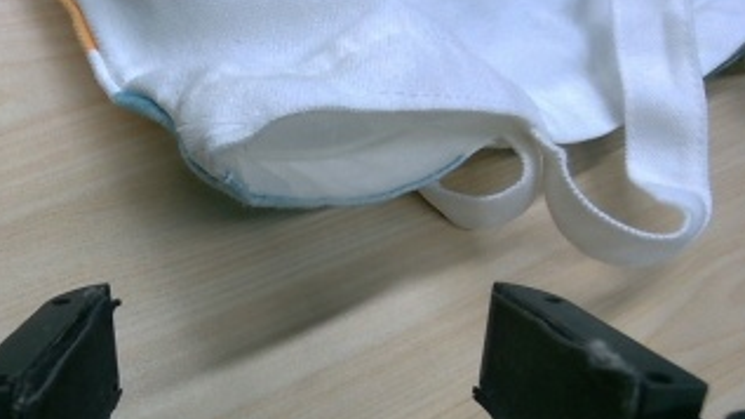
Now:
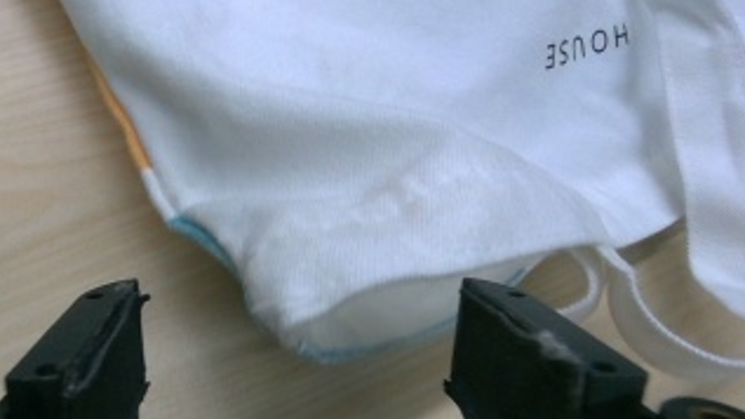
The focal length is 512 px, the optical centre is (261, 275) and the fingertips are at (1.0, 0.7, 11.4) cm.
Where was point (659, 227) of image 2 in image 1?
[598, 133]
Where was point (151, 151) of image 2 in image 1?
[98, 33]
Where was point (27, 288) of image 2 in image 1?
out of view
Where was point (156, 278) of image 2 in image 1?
[109, 172]
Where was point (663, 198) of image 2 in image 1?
[605, 109]
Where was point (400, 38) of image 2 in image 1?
out of view
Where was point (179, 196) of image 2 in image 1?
[124, 73]
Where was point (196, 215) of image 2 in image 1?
[138, 84]
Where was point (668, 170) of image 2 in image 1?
[611, 83]
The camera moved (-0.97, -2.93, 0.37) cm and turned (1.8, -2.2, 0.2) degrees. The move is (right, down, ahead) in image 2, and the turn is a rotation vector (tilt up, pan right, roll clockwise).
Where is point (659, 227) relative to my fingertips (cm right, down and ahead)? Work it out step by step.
Same point in image 1: (598, 133)
Lens distortion: small
Without the rotation = (598, 133) rotated by (-1.8, 2.2, -0.2) degrees = (623, 145)
Disparity in y = 145 - 227 = -82 px
Pixels from centre = 145 - 275 = -130 px
Depth = (focal length × move down - pixels from centre × move ahead) / disparity = (512 × (-2.93) - (-130) × 0.37) / (-82) = (-1500.16 - (-48.1)) / (-82) = -1452.06 / (-82) = 17.7 cm
Right of the camera = (x - centre x) × depth / focal length = (659 - 261) × 17.7 / 512 = 13.8 cm
Down from the camera = (y - centre y) × depth / focal length = (227 - 275) × 17.7 / 512 = -1.7 cm
Offset = (right, down, depth) - fingertips = (13.8, -1.7, 17.7) - (1.0, 0.7, 11.4) = (12.8, -2.4, 6.3) cm
Between the fingers? no
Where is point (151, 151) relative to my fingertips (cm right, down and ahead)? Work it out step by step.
Same point in image 1: (98, 33)
Lens distortion: small
Without the rotation = (98, 33) rotated by (-1.8, 2.2, -0.2) degrees = (121, 56)
Disparity in y = 56 - 151 = -95 px
Pixels from centre = 56 - 275 = -219 px
Depth = (focal length × move down - pixels from centre × move ahead) / disparity = (512 × (-2.93) - (-219) × 0.37) / (-95) = (-1500.16 - (-81.03)) / (-95) = -1419.13 / (-95) = 14.9 cm
Right of the camera = (x - centre x) × depth / focal length = (151 - 261) × 14.9 / 512 = -3.2 cm
Down from the camera = (y - centre y) × depth / focal length = (151 - 275) × 14.9 / 512 = -3.6 cm
Offset = (right, down, depth) - fingertips = (-3.2, -3.6, 14.9) - (1.0, 0.7, 11.4) = (-4.2, -4.3, 3.5) cm
Between the fingers? no
